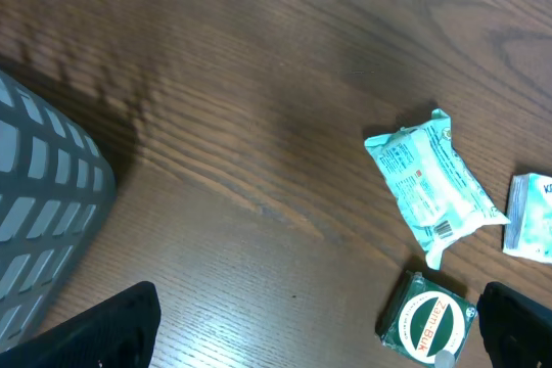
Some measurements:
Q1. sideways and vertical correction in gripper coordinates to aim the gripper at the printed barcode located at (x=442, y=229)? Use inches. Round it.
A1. right by 4 in, down by 3 in

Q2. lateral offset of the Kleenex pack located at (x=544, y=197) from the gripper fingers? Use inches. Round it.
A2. right by 8 in

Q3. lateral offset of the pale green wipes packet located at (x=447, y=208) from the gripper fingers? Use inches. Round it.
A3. right by 4 in

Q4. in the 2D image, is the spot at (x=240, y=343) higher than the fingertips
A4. no

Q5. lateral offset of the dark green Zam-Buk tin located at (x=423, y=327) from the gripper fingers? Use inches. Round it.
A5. right by 3 in

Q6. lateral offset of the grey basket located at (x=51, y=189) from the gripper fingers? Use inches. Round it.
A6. left by 6 in

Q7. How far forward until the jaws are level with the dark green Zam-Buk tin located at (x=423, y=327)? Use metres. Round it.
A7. around 0.12 m

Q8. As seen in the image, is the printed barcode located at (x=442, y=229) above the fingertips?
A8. yes

